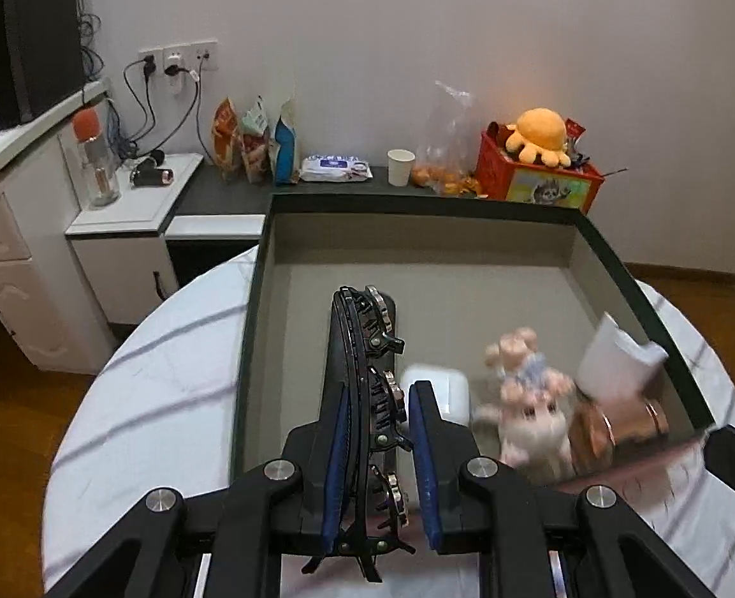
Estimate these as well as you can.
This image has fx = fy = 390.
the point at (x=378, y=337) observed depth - 159 mm
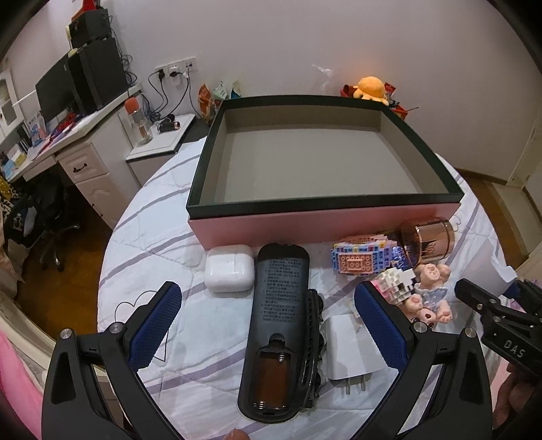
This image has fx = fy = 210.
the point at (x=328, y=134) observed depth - 308 mm
